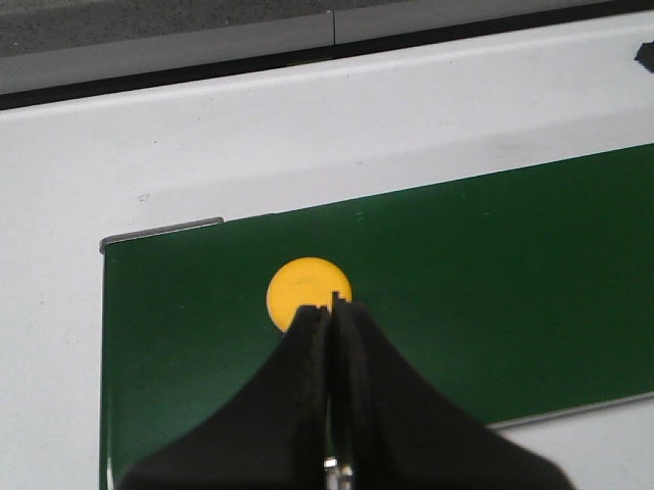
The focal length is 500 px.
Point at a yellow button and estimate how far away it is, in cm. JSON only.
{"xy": [308, 281], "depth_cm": 28.4}
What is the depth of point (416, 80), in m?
0.454
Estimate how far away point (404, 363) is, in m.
0.089
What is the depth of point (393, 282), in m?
0.300
